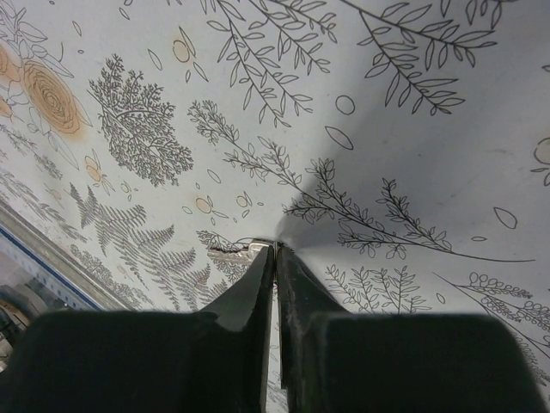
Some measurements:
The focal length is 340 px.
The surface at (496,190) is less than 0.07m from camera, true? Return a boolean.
False
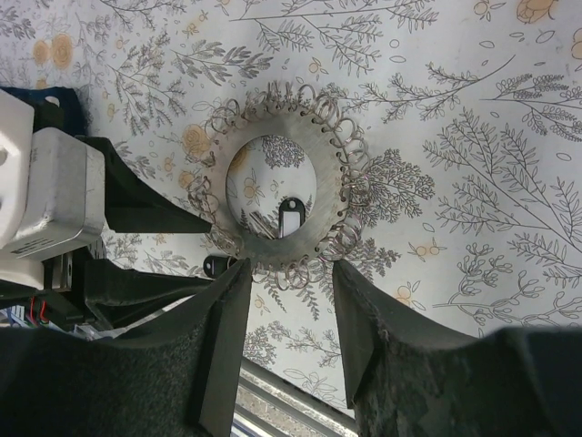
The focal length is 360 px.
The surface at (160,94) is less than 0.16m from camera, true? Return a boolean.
False
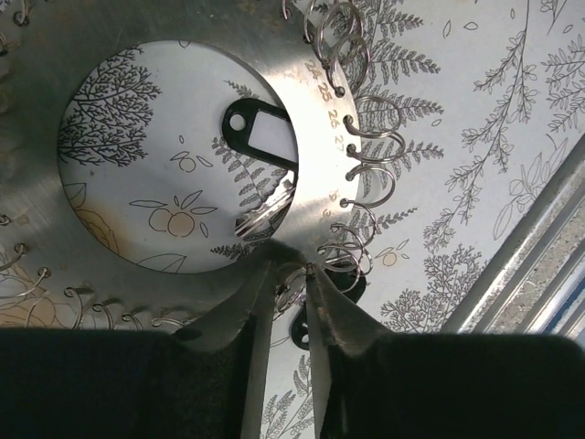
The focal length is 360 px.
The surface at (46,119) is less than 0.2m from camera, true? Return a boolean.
True
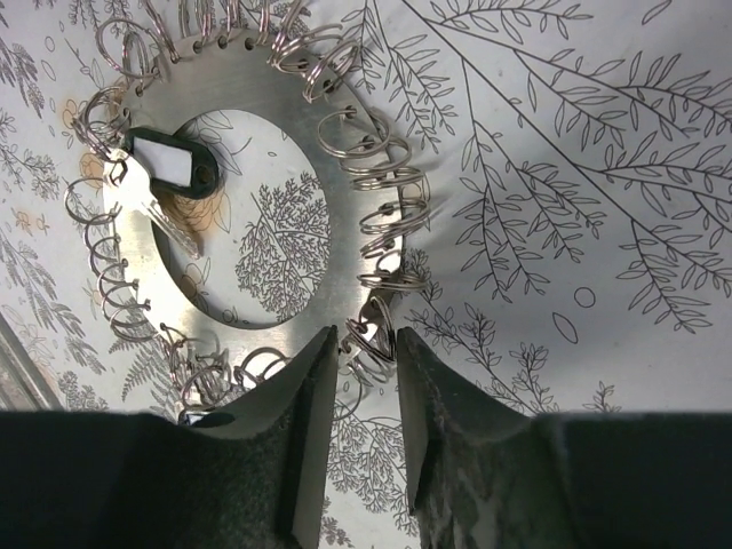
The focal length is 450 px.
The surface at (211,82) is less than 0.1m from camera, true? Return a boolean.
False
